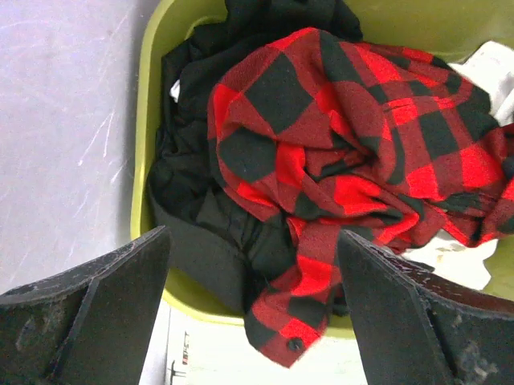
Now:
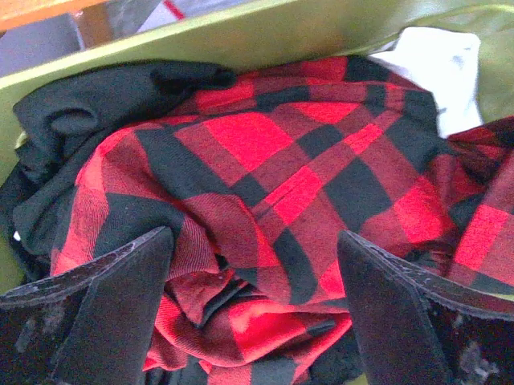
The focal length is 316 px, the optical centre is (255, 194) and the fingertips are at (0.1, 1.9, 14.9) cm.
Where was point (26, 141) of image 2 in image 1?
[205, 23]
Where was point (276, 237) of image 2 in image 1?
[391, 128]
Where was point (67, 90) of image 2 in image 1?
out of view
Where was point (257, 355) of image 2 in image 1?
[348, 214]
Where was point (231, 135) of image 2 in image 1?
[370, 59]
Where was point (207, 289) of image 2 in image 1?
[327, 155]
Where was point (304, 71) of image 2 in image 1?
[404, 52]
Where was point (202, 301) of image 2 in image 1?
[323, 162]
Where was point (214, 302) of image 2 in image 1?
[329, 165]
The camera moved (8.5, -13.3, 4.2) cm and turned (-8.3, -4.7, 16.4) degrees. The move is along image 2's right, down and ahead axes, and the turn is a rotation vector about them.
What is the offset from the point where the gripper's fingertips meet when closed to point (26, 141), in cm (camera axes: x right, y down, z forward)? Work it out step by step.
Same point in image 1: (205, 23)
Lens distortion: small
Corrected for the turn = (205, 23) rotated by (8.3, 4.7, -16.4) degrees = (171, -18)
Shift in y = -18 − 141 = -159 px
Pixels from centre = -18 − 194 = -212 px
Depth = (focal length × move down − pixels from centre × move ahead) / shift = (316 × (-13.3) − (-212) × 4.2) / (-159) = (-4202.8 − (-890.4)) / (-159) = -3312.4 / (-159) = 20.8 cm
Right of the camera ≈ -15.3 cm
Down from the camera ≈ -3.6 cm
From the fingertips = (right, down, depth) − fingertips = (-15.3, -3.6, 20.8) − (0.1, 1.9, 14.9) = (-15.4, -5.5, 5.9) cm
Would the fingertips close on that exact spot? no
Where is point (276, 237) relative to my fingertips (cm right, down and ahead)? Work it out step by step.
Same point in image 1: (391, 128)
Lens distortion: small
Corrected for the turn = (391, 128) rotated by (8.3, 4.7, -16.4) degrees = (397, 32)
Shift in y = 32 − 237 = -205 px
Pixels from centre = 32 − 194 = -162 px
Depth = (focal length × move down − pixels from centre × move ahead) / shift = (316 × (-13.3) − (-162) × 4.2) / (-205) = (-4202.8 − (-680.4)) / (-205) = -3522.4 / (-205) = 17.2 cm
Right of the camera = (x − centre x) × depth / focal length = (276 − 255) × 17.2 / 316 = 1.1 cm
Down from the camera = (y − centre y) × depth / focal length = (237 − 194) × 17.2 / 316 = 2.3 cm
From the fingertips = (right, down, depth) − fingertips = (1.1, 2.3, 17.2) − (0.1, 1.9, 14.9) = (1.0, 0.4, 2.3) cm
Would the fingertips close on that exact spot? no
